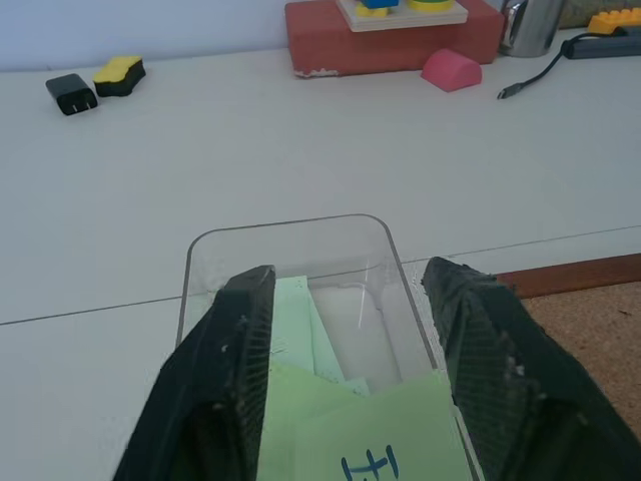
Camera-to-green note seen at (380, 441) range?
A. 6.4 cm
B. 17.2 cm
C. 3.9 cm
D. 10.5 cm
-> B.
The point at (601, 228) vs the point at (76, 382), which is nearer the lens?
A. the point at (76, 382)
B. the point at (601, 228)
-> A.
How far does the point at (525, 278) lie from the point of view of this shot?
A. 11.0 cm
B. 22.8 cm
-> B.
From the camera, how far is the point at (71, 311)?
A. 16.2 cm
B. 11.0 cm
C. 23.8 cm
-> C.
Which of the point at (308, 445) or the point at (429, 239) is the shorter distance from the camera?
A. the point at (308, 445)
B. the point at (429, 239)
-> A.
